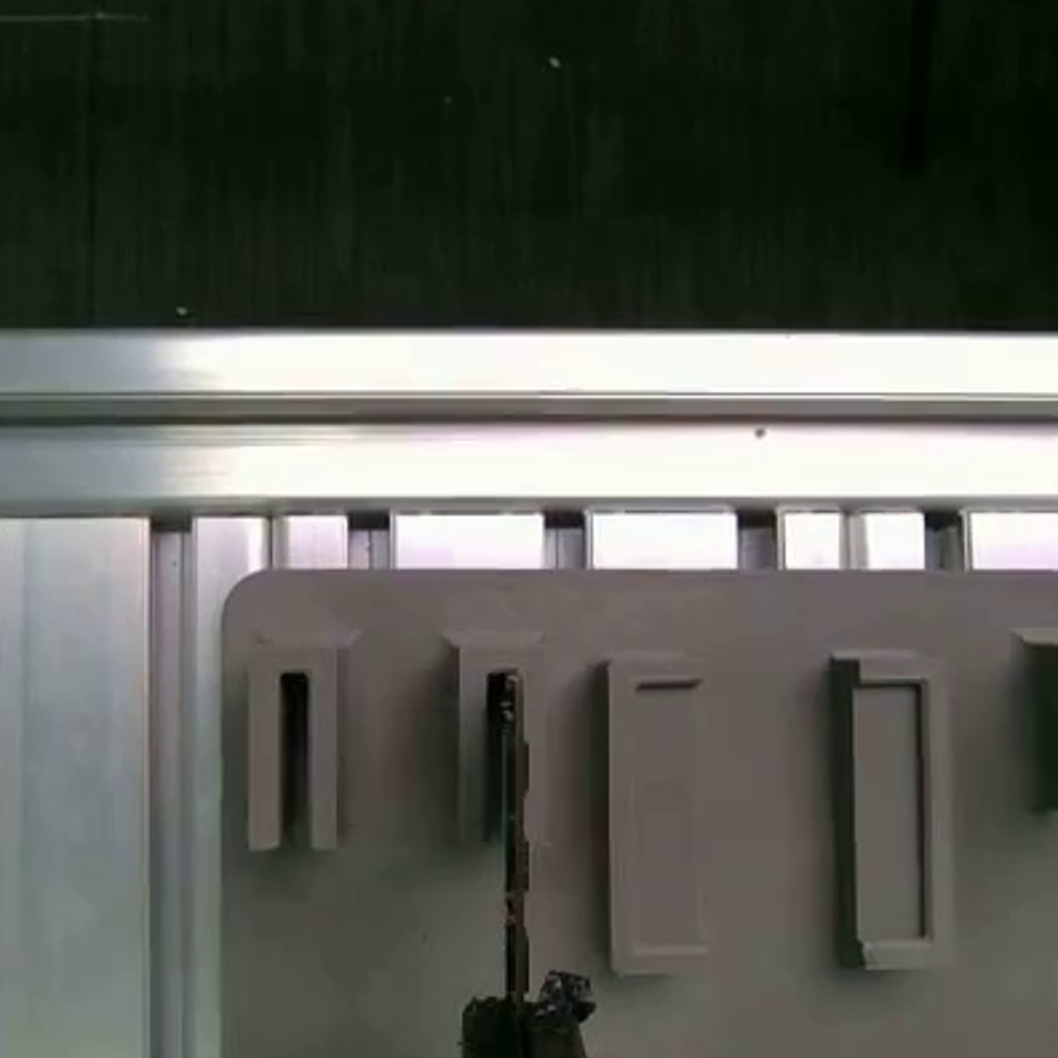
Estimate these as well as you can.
With the camera turning rightward, would whatever is at the centre of the current view leave the shot earlier or later than the grey holder block at pixel <891, 698>?
earlier
Would a small pan to the left move the grey holder block at pixel <891, 698> closer to the edge of the picture?
yes
